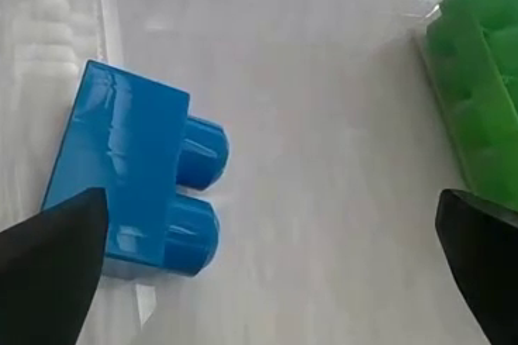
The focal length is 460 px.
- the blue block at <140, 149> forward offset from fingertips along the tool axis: 4 cm
